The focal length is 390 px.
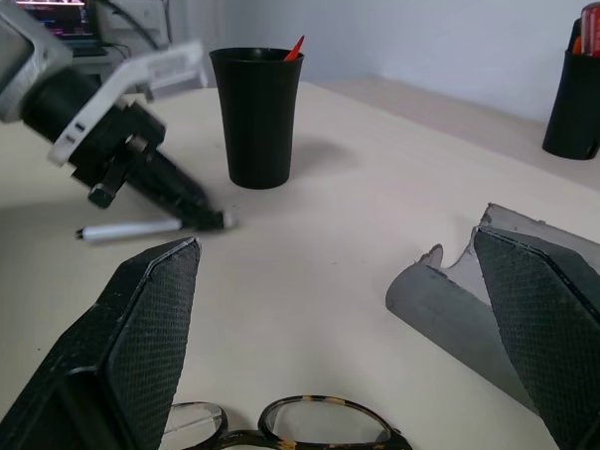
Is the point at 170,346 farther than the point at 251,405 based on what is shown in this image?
No

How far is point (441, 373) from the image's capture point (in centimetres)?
20.5

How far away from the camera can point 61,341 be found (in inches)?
2.38

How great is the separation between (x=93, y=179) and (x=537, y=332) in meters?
0.284

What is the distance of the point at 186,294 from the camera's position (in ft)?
0.293

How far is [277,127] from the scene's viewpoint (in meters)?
0.353

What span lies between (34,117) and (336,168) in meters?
0.276

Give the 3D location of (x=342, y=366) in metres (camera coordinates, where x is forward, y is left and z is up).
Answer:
(0.208, -0.022, -0.075)

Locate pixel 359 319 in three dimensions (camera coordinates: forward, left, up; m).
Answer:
(0.237, -0.036, -0.057)

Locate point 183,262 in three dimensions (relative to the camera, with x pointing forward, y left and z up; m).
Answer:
(0.088, 0.026, -0.009)

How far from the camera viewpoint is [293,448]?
0.550ft

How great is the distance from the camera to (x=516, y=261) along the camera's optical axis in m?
0.084

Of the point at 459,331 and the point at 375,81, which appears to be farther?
the point at 375,81

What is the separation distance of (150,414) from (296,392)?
13.7 cm

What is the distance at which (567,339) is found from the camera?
67 mm

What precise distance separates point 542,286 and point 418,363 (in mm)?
151

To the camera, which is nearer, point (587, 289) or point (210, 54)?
point (587, 289)

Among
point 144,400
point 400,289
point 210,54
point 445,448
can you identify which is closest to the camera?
point 144,400

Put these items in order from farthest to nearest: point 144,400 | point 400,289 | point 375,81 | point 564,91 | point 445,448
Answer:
1. point 375,81
2. point 564,91
3. point 400,289
4. point 445,448
5. point 144,400

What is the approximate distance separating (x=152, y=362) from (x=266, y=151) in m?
0.306

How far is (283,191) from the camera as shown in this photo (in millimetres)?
381

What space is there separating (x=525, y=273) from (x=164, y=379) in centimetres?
7.5

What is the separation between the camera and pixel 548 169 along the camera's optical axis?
0.447 meters
